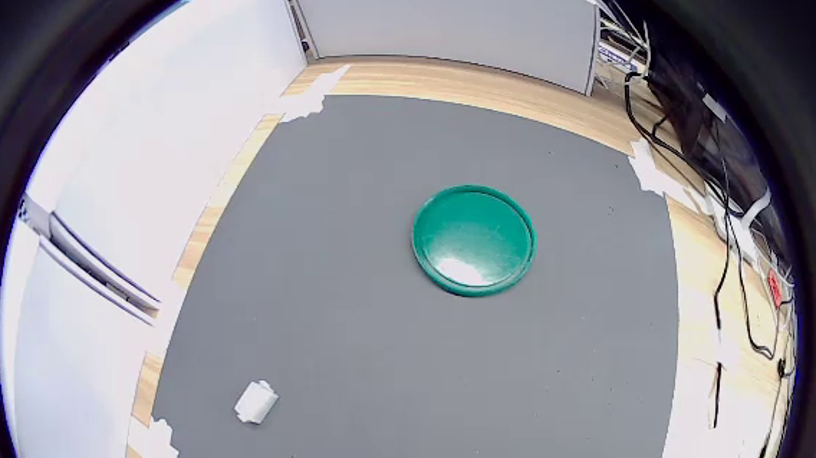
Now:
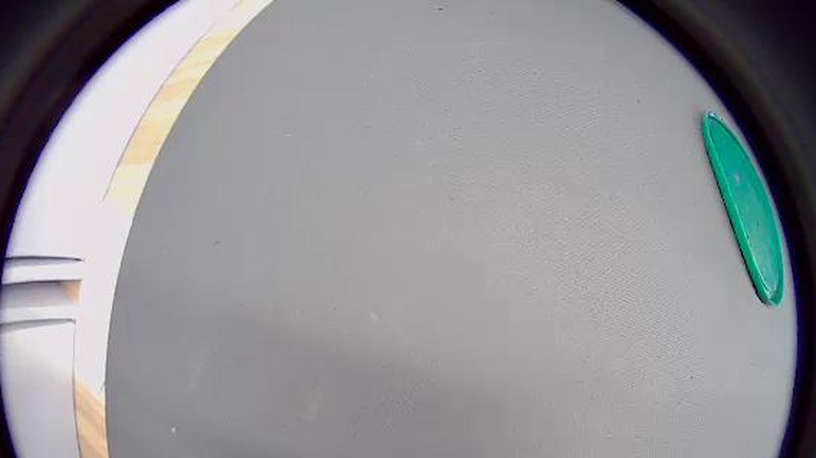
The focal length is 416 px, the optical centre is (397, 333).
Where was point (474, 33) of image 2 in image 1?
[302, 218]
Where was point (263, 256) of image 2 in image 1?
[231, 305]
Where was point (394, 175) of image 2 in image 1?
[266, 281]
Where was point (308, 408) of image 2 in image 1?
[238, 347]
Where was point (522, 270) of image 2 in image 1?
[296, 305]
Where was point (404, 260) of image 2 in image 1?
[266, 305]
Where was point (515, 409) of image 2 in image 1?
[291, 345]
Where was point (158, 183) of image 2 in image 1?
[198, 278]
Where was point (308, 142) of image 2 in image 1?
[246, 271]
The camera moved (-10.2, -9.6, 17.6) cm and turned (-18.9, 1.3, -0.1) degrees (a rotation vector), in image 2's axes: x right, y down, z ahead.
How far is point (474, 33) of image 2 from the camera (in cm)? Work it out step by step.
Same point in image 1: (302, 218)
Lens distortion: too large to triangulate
Depth by eye ≈ 7.6 cm
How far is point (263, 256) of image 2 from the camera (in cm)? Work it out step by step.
Same point in image 1: (231, 305)
Lens distortion: too large to triangulate
Depth by eye ≈ 8.5 cm
